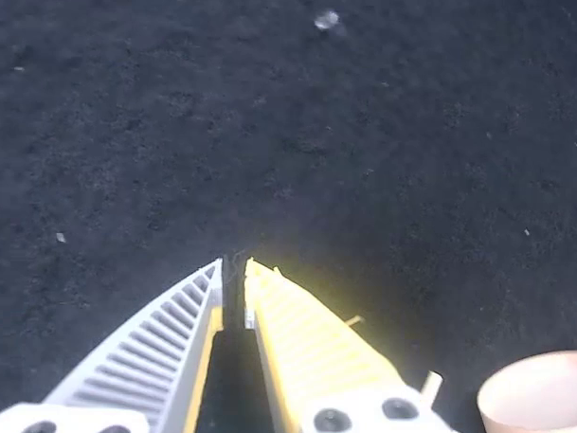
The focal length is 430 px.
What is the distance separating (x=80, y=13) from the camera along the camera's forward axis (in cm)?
13.7

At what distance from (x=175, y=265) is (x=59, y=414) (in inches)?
3.01

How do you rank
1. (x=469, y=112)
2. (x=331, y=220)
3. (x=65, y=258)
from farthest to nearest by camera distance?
(x=469, y=112), (x=331, y=220), (x=65, y=258)

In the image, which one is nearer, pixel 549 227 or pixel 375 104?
pixel 375 104

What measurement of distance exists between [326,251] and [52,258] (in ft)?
0.305

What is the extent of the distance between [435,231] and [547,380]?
6.9cm

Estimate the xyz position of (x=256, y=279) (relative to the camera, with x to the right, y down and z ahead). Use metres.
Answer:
(-0.009, 0.018, 0.125)

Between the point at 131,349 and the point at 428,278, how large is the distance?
0.402ft

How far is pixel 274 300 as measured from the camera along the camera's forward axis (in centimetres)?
11.6

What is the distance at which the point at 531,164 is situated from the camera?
7.66 inches

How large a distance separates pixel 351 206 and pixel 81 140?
98 millimetres

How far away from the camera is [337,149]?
0.542 ft

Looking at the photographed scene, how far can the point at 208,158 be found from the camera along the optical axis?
0.149m

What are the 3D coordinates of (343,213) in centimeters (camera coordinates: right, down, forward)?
(2.1, -0.1, 16.5)

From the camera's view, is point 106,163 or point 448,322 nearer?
point 106,163

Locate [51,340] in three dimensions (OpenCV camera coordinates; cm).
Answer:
(-7.4, 3.9, 13.2)

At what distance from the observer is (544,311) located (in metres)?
0.193

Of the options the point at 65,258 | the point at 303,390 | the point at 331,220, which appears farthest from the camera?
the point at 331,220

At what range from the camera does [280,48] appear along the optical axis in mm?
159

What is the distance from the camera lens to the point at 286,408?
0.268 feet

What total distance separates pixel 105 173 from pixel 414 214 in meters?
0.117

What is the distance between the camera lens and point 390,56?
17.4 centimetres

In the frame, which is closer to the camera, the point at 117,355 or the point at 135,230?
the point at 117,355
